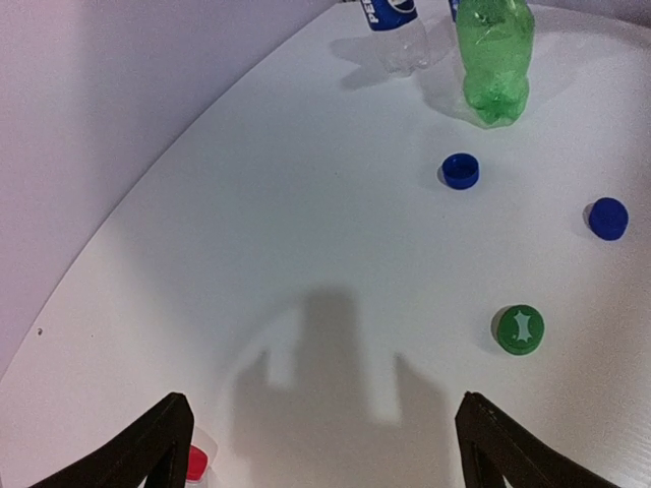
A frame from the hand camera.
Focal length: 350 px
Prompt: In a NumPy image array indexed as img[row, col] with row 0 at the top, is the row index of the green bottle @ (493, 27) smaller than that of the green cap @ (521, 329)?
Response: yes

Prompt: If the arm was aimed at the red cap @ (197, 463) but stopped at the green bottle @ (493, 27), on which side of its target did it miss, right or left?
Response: right

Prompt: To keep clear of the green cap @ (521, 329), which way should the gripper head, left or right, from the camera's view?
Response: left

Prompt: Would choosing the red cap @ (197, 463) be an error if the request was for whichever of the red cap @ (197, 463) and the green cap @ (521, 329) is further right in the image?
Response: yes

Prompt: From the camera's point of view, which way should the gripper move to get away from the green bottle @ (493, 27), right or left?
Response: left

